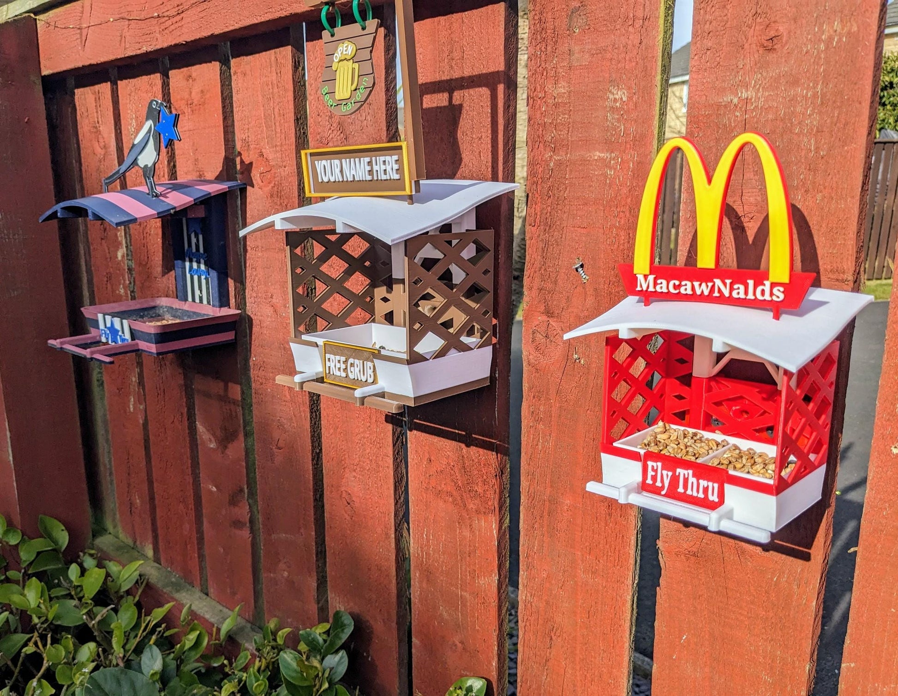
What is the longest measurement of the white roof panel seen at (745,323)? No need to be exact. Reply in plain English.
At full length, the white roof panel seen at (745,323) measures close to 189 millimeters.

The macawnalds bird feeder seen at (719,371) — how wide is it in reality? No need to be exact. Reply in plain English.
Side to side, the width of the macawnalds bird feeder seen at (719,371) is about 195 millimeters.

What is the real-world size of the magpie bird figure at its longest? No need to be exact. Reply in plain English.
The length of the magpie bird figure is about 112 millimeters.

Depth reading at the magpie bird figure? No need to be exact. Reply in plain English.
The z-distance from the camera to the magpie bird figure is 1271 millimeters.

